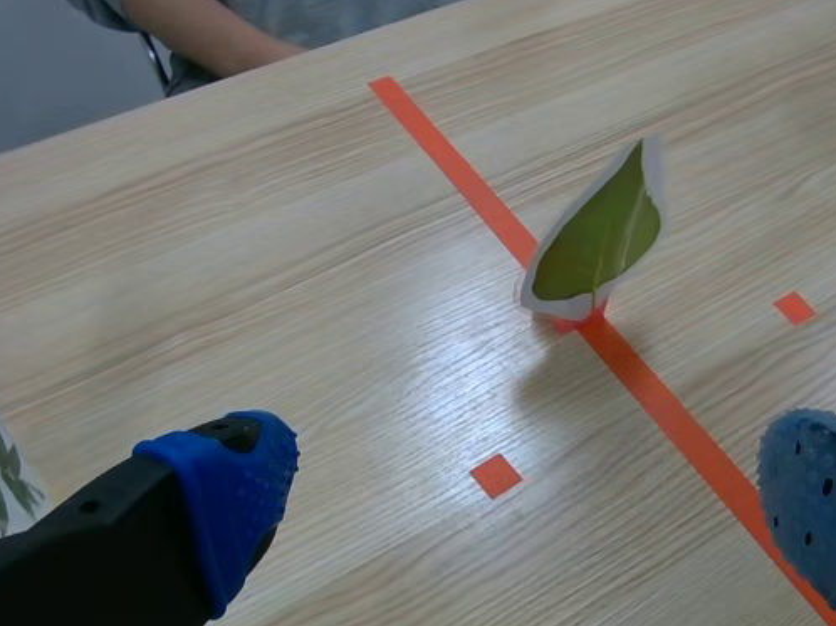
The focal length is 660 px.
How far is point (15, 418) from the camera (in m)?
0.35
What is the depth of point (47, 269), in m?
0.40
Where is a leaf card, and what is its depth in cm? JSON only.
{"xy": [613, 224], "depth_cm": 32.2}
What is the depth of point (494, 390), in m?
0.36
